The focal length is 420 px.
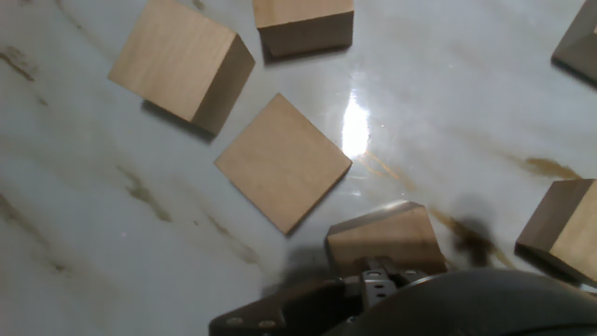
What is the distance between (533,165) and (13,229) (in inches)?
14.89

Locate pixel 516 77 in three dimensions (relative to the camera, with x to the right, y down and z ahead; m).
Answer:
(0.148, -0.065, 0.295)

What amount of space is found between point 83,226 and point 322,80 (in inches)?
8.07

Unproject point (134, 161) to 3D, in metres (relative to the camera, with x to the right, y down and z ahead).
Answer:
(-0.125, -0.006, 0.311)

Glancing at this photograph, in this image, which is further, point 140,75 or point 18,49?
point 18,49

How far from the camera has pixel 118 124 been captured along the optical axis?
31.3cm

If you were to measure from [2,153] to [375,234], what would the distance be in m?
0.284

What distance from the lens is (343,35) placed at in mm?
283

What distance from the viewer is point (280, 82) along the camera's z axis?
30.7cm

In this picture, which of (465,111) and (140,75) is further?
(465,111)

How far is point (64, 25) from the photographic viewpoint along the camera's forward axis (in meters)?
0.319

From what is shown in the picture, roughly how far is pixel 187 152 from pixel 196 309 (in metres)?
0.113

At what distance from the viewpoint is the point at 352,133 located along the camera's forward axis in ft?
0.989

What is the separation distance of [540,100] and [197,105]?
231 mm

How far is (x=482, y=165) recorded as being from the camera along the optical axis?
29.4 centimetres

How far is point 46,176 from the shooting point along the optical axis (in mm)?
315

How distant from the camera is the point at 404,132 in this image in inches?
11.77

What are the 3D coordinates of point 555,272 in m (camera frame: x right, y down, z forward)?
(0.170, 0.069, 0.287)

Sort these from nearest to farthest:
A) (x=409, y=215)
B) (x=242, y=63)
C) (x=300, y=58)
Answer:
(x=409, y=215), (x=242, y=63), (x=300, y=58)

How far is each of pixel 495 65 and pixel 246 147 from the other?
0.606 ft

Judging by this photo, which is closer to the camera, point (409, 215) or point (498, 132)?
point (409, 215)

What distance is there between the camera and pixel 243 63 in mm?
287

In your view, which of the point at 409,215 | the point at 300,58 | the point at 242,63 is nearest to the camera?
the point at 409,215
